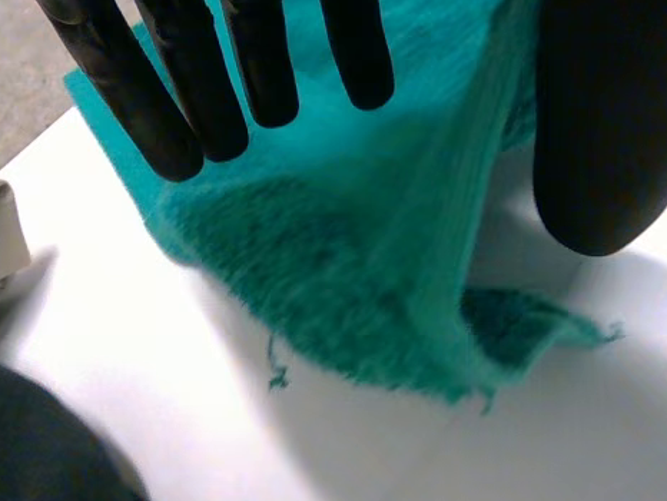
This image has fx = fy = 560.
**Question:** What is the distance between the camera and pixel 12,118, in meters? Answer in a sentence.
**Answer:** The range from the camera to pixel 12,118 is 0.524 m.

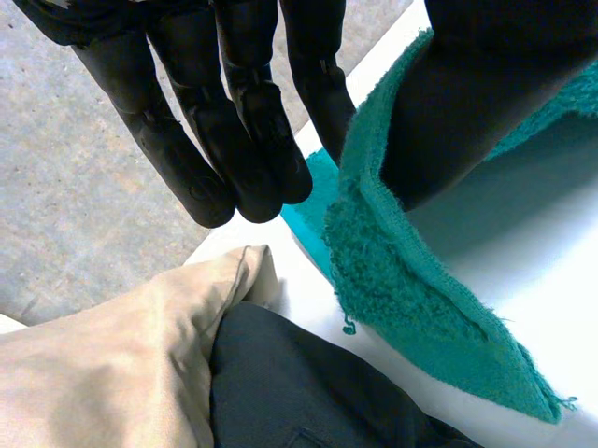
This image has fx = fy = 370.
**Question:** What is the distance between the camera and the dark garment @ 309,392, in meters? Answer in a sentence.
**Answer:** The range from the camera to the dark garment @ 309,392 is 0.164 m.

